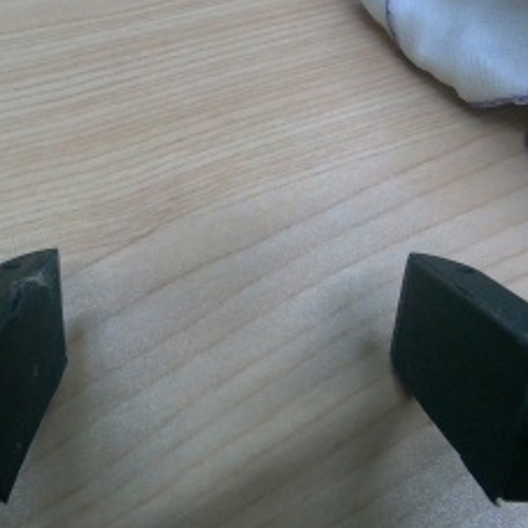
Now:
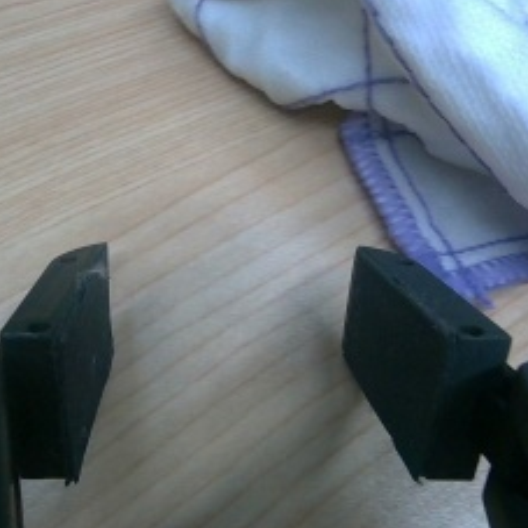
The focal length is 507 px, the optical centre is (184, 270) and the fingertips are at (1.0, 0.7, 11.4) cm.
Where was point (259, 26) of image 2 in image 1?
[460, 18]
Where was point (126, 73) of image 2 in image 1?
[305, 55]
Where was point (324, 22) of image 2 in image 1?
out of view
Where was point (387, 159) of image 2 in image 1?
out of view
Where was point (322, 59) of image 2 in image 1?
out of view
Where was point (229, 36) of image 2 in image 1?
[422, 25]
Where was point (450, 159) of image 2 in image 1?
out of view
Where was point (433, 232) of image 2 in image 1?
out of view
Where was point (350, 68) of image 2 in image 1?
out of view
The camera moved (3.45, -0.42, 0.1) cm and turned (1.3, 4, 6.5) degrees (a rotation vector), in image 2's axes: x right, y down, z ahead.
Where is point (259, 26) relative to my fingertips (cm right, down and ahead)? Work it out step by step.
In image 1: (460, 18)
Lens distortion: small
Corrected for the turn = (460, 18) rotated by (-1.3, -4, -6.5) degrees = (385, 14)
Shift in x = 385 - 259 = 126 px
Pixels from centre = 385 - 184 = 201 px
Depth = (focal length * move right - pixels from centre * move ahead) / shift = (507 * 3.45 - 201 * 0.1) / 126 = (1749.15 - 20.1) / 126 = 1729.05 / 126 = 13.7 cm
Right of the camera = (x - centre x) * depth / focal length = (259 - 184) * 13.7 / 507 = 2.0 cm
Down from the camera = (y - centre y) * depth / focal length = (26 - 270) * 13.7 / 507 = -6.6 cm
Offset = (right, down, depth) - fingertips = (2.0, -6.6, 13.7) - (1.0, 0.7, 11.4) = (1.0, -7.3, 2.3) cm
Between the fingers? no
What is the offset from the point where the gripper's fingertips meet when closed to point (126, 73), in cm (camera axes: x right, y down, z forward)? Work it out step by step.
In image 1: (305, 55)
Lens distortion: small
Corrected for the turn = (305, 55) rotated by (-1.3, -4, -6.5) degrees = (243, 61)
Shift in x = 243 - 126 = 117 px
Pixels from centre = 243 - 184 = 59 px
Depth = (focal length * move right - pixels from centre * move ahead) / shift = (507 * 3.45 - 59 * 0.1) / 117 = (1749.15 - 5.9) / 117 = 1743.25 / 117 = 14.9 cm
Right of the camera = (x - centre x) * depth / focal length = (126 - 184) * 14.9 / 507 = -1.7 cm
Down from the camera = (y - centre y) * depth / focal length = (73 - 270) * 14.9 / 507 = -5.8 cm
Offset = (right, down, depth) - fingertips = (-1.7, -5.8, 14.9) - (1.0, 0.7, 11.4) = (-2.7, -6.5, 3.5) cm
Between the fingers? no
